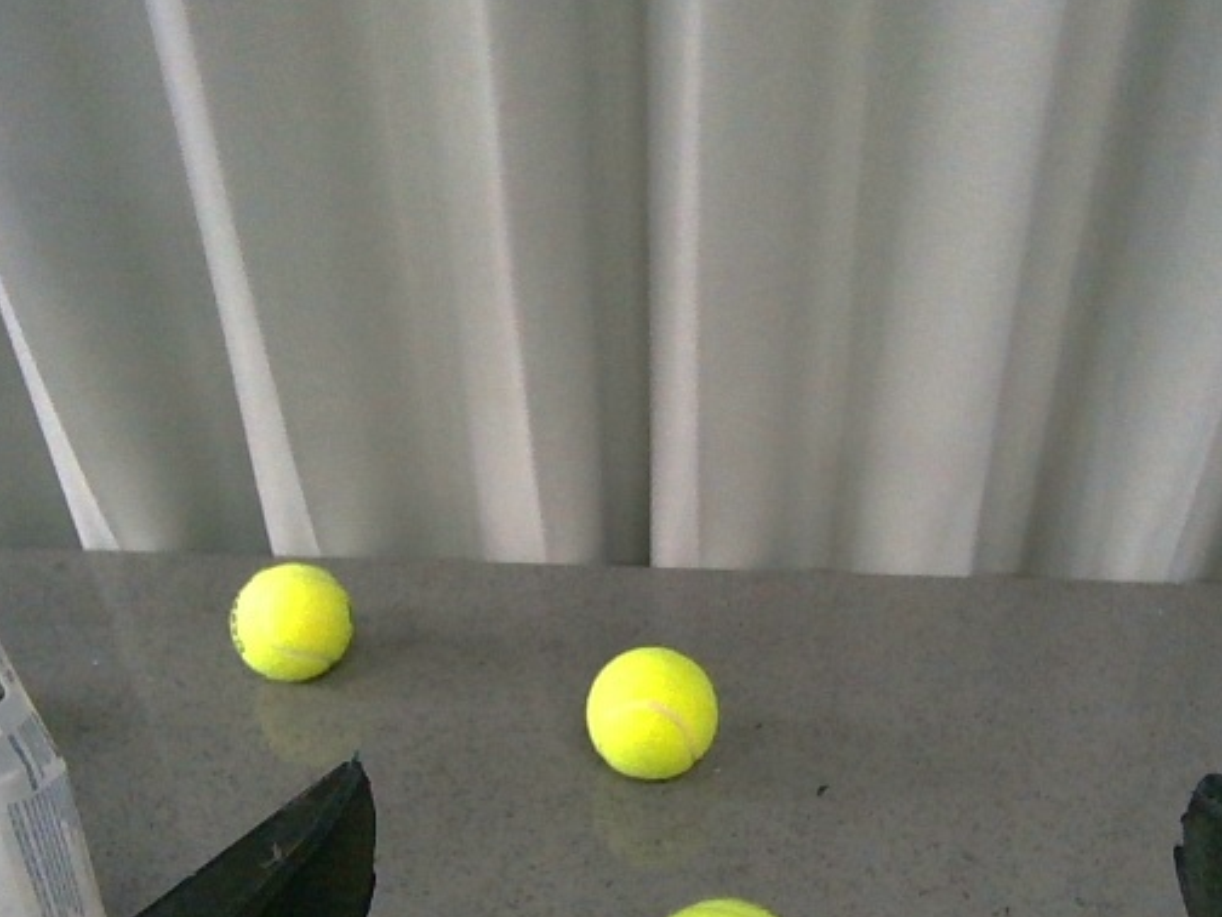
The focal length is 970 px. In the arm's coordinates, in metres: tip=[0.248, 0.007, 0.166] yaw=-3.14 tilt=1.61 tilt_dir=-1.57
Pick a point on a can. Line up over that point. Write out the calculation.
Can: at (6, 908)
Going straight down, the gripper lands: below the image
Error right in the image ≈ -0.235 m
Error up in the image ≈ 0.147 m
Image right, in the arm's axes = (cos(yaw), sin(yaw)) = (cos(-3.14), sin(-3.14)) = (-1.000, -0.002)
Image up, in the arm's axes = (-sin(yaw), cos(yaw)) = (0.002, -1.000)
Move = error right × image right + error up × image up = -0.235 × (-1.000, -0.002) + 0.147 × (0.002, -1.000) = (0.235, -0.147) m
Target = tip + move = (0.248, 0.007) + (0.235, -0.147) = (0.483, -0.140) m
Distance to move = √(0.235² + (-0.147)²) = 0.277 m
Lined up already (within 0.02 m)? 0.277 ≥ 0.02, so no
